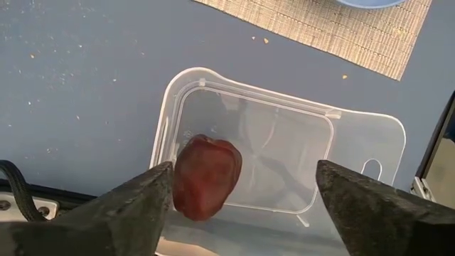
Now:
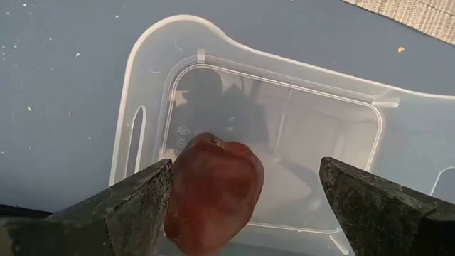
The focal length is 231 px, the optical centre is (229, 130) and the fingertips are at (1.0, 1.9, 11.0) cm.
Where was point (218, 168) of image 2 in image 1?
[208, 156]
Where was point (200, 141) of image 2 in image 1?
[196, 139]
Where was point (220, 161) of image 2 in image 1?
[209, 152]
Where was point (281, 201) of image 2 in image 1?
[258, 187]
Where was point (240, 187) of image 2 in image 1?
[224, 168]
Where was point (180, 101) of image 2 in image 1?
[186, 111]
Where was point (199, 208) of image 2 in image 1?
[197, 183]
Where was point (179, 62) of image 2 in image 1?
[186, 86]
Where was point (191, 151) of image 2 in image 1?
[190, 146]
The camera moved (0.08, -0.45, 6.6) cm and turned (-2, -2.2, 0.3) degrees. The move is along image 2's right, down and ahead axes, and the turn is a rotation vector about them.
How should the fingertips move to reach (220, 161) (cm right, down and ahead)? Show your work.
Same point in image 1: (209, 152)
Lens distortion: small
Without the rotation = (209, 152) rotated by (2, 2.2, -0.3) degrees = (218, 144)
Parallax in y = 144 - 161 = -17 px
Pixels from centre = 144 - 130 = 14 px
Depth = (focal length * move down - pixels from centre * move ahead) / parallax = (231 * (-0.45) - 14 * 6.6) / (-17) = (-103.95 - 92.4) / (-17) = -196.35 / (-17) = 11.5 cm
Right of the camera = (x - centre x) * depth / focal length = (220 - 229) * 11.5 / 231 = -0.4 cm
Down from the camera = (y - centre y) * depth / focal length = (161 - 130) * 11.5 / 231 = 1.5 cm
Offset = (right, down, depth) - fingertips = (-0.4, 1.5, 11.5) - (1.0, 1.9, 11.0) = (-1.4, -0.4, 0.5) cm
Between the fingers? maybe
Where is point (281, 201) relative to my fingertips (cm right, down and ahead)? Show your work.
Same point in image 1: (258, 187)
Lens distortion: small
Without the rotation = (258, 187) rotated by (2, 2.2, -0.3) degrees = (267, 179)
Parallax in y = 179 - 201 = -22 px
Pixels from centre = 179 - 130 = 49 px
Depth = (focal length * move down - pixels from centre * move ahead) / parallax = (231 * (-0.45) - 49 * 6.6) / (-22) = (-103.95 - 323.4) / (-22) = -427.35 / (-22) = 19.4 cm
Right of the camera = (x - centre x) * depth / focal length = (281 - 229) * 19.4 / 231 = 4.4 cm
Down from the camera = (y - centre y) * depth / focal length = (201 - 130) * 19.4 / 231 = 6.0 cm
Offset = (right, down, depth) - fingertips = (4.4, 6.0, 19.4) - (1.0, 1.9, 11.0) = (3.4, 4.1, 8.4) cm
Between the fingers? no
